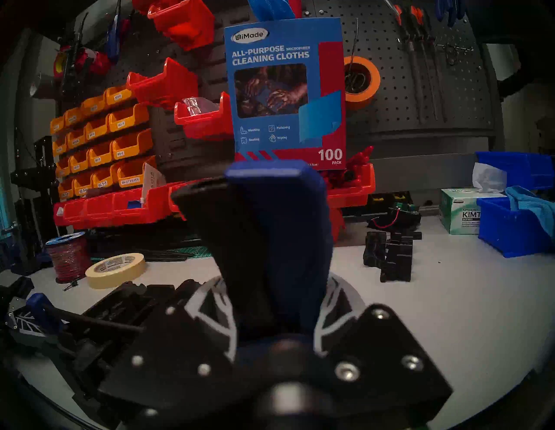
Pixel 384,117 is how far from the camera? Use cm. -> It's 47.8 centimetres away.
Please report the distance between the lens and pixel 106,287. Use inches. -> 13.0 inches from the camera.
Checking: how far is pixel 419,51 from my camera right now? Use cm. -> It's about 41.5 centimetres away.
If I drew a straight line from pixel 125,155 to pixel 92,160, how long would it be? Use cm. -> 13.5 centimetres
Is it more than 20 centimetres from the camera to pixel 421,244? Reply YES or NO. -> YES.
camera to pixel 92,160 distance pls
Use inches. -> About 21.0 inches.
